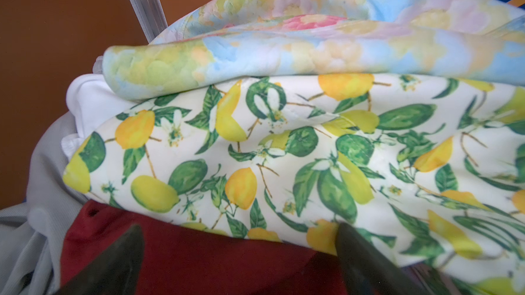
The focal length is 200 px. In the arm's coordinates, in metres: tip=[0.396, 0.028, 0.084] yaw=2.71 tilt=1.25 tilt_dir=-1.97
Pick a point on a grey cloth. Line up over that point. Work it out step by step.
Grey cloth: at (14, 241)
Spot straight below the gripper: (243, 255)
Gap right in the picture ≈ -0.160 m
Gap up in the picture ≈ 0.013 m
Picture right, in the arm's axes = (cos(yaw), sin(yaw)) = (cos(2.71), sin(2.71)) = (-0.908, 0.418)
Picture up, in the arm's axes = (-sin(yaw), cos(yaw)) = (-0.418, -0.908)
Move = gap right × picture right + gap up × picture up = -0.160 × (-0.908, 0.418) + 0.013 × (-0.418, -0.908) = (0.140, -0.079) m
Target = tip + move = (0.396, 0.028) + (0.140, -0.079) = (0.536, -0.051) m
Distance to move = √(0.140² + (-0.079)²) = 0.161 m
Lined up before the move (within 0.02 m)? 0.161 ≥ 0.02, so no
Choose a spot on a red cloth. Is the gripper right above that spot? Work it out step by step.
Red cloth: at (197, 266)
Spot straight below the gripper: (243, 255)
Gap right in the picture ≈ -0.026 m
Gap up in the picture ≈ -0.005 m
Picture right, in the arm's axes = (cos(yaw), sin(yaw)) = (cos(2.71), sin(2.71)) = (-0.908, 0.418)
Picture up, in the arm's axes = (-sin(yaw), cos(yaw)) = (-0.418, -0.908)
Move = gap right × picture right + gap up × picture up = -0.026 × (-0.908, 0.418) + (-0.005) × (-0.418, -0.908) = (0.026, -0.006) m
Target = tip + move = (0.396, 0.028) + (0.026, -0.006) = (0.422, 0.022) m
Distance to move = √(0.026² + (-0.006)²) = 0.027 m
Lined up (within 0.02 m)? 0.027 ≥ 0.02, so no
